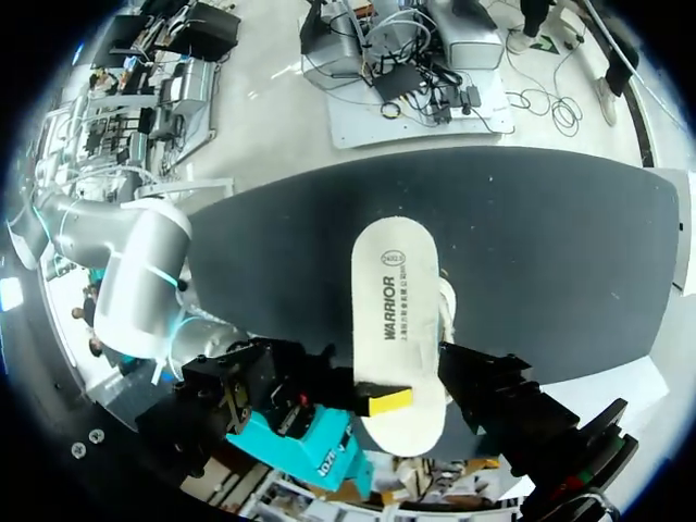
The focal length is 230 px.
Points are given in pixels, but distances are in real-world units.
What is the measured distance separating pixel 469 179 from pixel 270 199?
0.300 meters

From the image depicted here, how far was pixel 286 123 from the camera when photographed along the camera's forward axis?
3.387 feet

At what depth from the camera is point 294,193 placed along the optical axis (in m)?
0.332

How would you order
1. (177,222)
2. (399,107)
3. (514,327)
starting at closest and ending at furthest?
1. (177,222)
2. (514,327)
3. (399,107)

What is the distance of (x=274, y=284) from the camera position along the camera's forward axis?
399 mm

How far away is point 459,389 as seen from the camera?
0.258 ft

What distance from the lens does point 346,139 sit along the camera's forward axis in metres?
0.889

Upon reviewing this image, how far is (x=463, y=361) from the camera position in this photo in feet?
0.264

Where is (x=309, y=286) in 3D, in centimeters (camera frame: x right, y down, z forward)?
(-7.3, 3.2, 37.2)

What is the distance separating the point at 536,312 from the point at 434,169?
249 millimetres

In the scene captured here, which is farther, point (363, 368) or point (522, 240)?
point (522, 240)

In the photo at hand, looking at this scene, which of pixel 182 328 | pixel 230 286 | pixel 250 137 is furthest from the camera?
pixel 250 137

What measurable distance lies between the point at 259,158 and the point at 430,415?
1.397 meters

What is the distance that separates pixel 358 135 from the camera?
86.6cm

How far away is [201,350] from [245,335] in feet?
0.205

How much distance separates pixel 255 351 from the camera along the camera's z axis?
0.301 feet

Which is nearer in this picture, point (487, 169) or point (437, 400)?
point (437, 400)

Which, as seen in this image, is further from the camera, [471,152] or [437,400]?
[471,152]

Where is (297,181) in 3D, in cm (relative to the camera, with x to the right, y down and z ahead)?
(-8.6, -13.0, 32.5)

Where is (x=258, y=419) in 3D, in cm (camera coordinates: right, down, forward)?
(-18.1, 28.8, 33.7)

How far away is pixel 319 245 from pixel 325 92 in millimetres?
923

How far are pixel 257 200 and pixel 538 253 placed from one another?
44.2 cm

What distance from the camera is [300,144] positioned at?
3.417 feet
